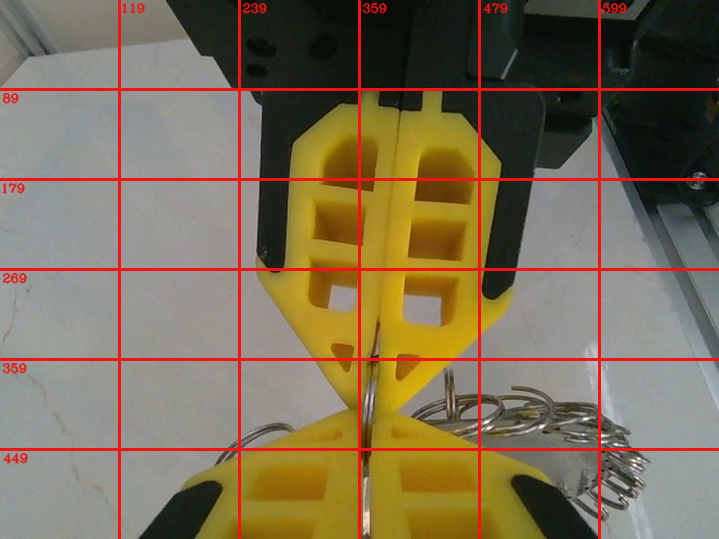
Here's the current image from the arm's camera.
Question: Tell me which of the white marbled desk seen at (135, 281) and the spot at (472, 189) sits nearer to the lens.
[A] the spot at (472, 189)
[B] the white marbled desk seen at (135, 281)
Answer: A

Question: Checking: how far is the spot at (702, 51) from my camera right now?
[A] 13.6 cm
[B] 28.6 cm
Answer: B

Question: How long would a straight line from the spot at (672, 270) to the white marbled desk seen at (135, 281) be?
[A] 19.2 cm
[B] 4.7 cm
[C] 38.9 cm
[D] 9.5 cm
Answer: C

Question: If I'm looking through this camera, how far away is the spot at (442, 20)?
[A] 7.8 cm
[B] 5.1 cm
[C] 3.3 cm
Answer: A

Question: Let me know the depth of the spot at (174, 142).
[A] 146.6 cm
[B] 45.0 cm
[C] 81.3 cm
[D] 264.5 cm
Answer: B

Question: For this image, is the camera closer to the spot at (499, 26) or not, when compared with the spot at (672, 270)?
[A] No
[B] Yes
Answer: B

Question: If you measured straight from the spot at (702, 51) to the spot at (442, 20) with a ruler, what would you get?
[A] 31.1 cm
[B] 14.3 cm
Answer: A

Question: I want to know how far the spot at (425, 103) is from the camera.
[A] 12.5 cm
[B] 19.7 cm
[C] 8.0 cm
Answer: C

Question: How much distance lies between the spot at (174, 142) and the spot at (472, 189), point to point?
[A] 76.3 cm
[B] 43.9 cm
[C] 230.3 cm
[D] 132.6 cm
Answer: B

